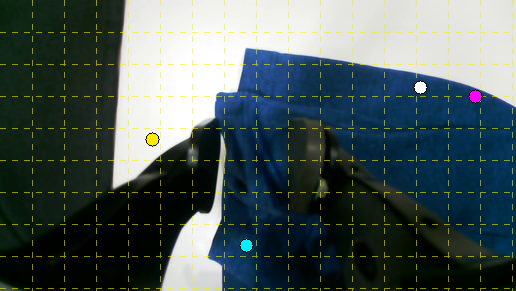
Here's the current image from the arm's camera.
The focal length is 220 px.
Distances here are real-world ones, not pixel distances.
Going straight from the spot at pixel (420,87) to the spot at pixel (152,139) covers 18 cm.
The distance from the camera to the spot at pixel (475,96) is 13 cm.
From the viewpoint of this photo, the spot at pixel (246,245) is 13 cm away.
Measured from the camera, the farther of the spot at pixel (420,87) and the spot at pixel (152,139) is the spot at pixel (152,139).
